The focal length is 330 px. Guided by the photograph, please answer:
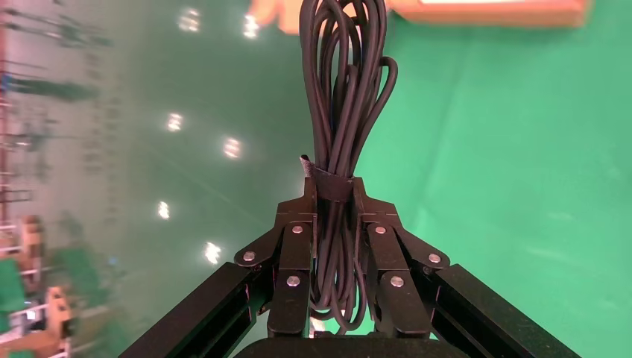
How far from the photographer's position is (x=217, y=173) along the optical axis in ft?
2.18

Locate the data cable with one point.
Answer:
[345, 89]

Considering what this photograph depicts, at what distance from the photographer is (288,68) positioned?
0.52 m

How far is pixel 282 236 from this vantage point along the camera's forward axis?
0.408 ft

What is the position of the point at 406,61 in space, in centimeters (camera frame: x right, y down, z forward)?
(11.1, -15.0, 39.9)

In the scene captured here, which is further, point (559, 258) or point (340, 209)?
point (559, 258)

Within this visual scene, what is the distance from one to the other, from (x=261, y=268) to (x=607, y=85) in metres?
0.35

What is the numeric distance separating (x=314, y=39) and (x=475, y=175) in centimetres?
28.8

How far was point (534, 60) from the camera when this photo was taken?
321 millimetres

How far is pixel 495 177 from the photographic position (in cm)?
35.0

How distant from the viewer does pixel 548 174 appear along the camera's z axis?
1.057ft

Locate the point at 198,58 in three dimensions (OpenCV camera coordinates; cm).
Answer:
(-24.8, -26.2, 68.0)

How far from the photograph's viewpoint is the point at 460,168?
14.63 inches

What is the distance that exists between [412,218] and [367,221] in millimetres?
300

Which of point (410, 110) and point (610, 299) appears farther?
point (410, 110)

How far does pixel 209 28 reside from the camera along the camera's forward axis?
2.123ft

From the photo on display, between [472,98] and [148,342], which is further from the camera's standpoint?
[472,98]

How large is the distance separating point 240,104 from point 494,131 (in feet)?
1.41
